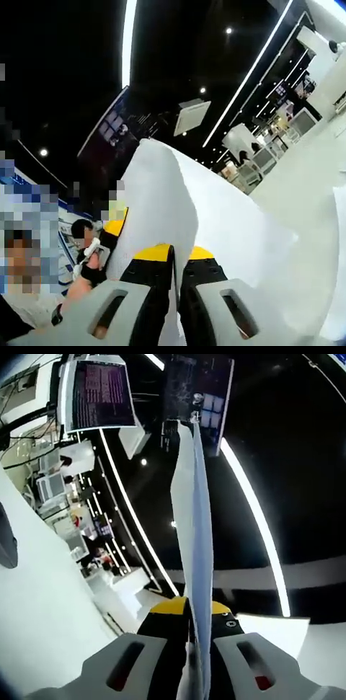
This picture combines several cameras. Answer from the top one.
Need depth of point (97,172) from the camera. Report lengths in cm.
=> 89.8 cm from the camera.
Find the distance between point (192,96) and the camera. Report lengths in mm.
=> I'd say 3223 mm.
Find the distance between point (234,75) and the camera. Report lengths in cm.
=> It's about 318.3 cm away.
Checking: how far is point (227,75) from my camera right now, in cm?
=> It's roughly 307.4 cm from the lens.
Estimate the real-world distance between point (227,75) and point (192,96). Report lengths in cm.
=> ~113.0 cm
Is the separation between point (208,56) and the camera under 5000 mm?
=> yes
